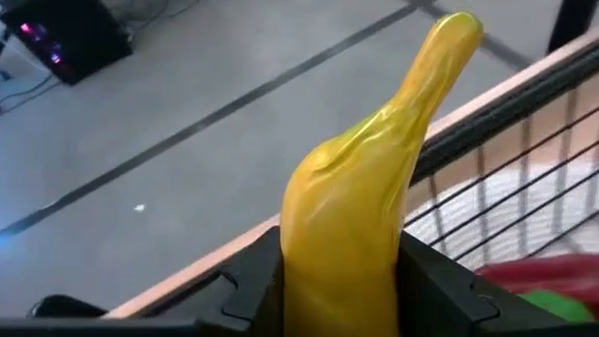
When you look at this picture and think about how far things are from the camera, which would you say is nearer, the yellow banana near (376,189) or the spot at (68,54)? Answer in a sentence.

The yellow banana near (376,189) is nearer the lens.

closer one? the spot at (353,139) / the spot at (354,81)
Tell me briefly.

Should be the spot at (353,139).

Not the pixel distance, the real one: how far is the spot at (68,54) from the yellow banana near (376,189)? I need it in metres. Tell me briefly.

roughly 2.65 metres

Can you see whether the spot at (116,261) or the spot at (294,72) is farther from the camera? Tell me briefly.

Farther: the spot at (294,72)

